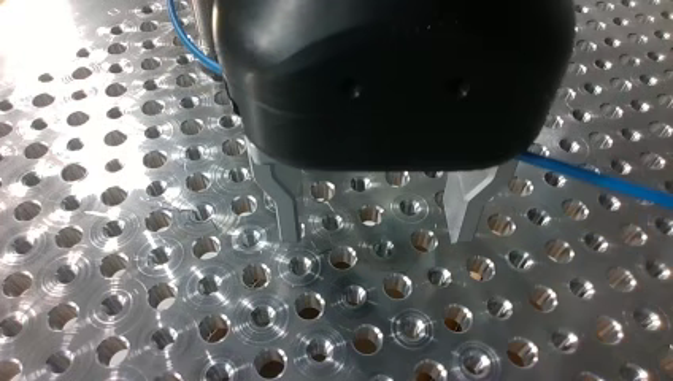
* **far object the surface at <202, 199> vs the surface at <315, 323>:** the surface at <202, 199>
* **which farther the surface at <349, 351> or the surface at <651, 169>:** the surface at <651, 169>
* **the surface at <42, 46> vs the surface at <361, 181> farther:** the surface at <42, 46>
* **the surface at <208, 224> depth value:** 16.5 cm
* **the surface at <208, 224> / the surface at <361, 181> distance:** 5.6 cm
